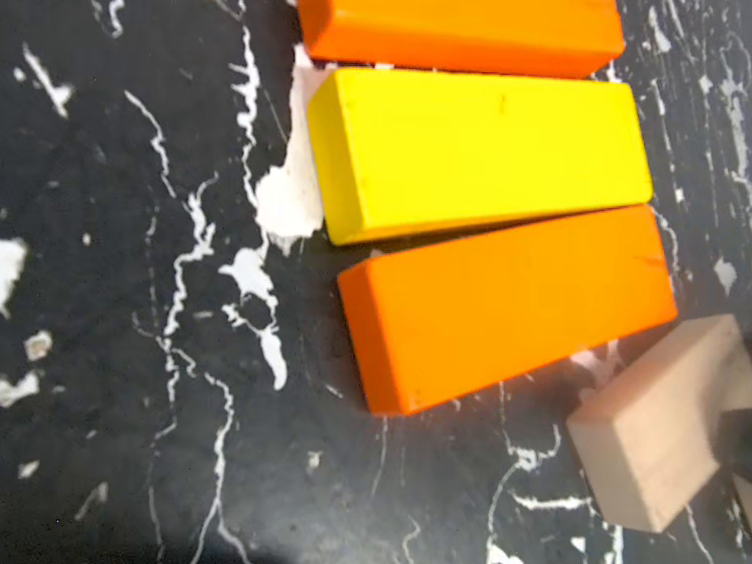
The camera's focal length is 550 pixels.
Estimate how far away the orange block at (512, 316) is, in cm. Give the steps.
True size: about 2.8 cm
Edges: (492, 232), (526, 372)
Apparent size = sqrt((526 - 492)^2 + (372 - 232)^2) = 144 px
Distance from the camera = focal length * true size / apparent size = 550 * 2.8 / 144 = 10.7 cm
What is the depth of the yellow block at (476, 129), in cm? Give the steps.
True size: about 3.0 cm
Edges: (469, 75), (489, 223)
Apparent size = sqrt((489 - 469)^2 + (223 - 75)^2) = 149 px
Distance from the camera = focal length * true size / apparent size = 550 * 3.0 / 149 = 11.1 cm
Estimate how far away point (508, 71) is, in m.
0.138
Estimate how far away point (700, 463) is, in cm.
13.4
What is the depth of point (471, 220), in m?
0.113
